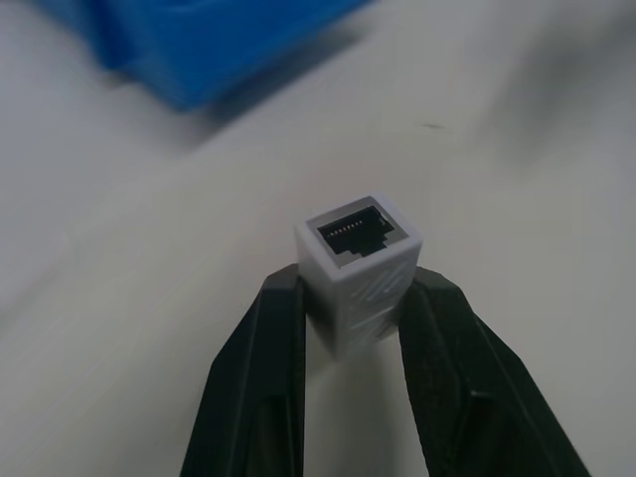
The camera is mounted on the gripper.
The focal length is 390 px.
Measured in 3D, the distance from point column 512, row 372 to point column 192, row 73 is 0.127 m.
From the viewpoint of this photo, point column 399, row 234 is 0.077 m away.
The camera depth at point column 397, row 335 is 0.096 m.
Measured from the camera, point column 192, row 73 is 0.131 m away.
From where the picture was taken, point column 291, row 293 is about 0.081 m away.
As far as I can tell, point column 473, row 353 is 0.065 m from the camera.
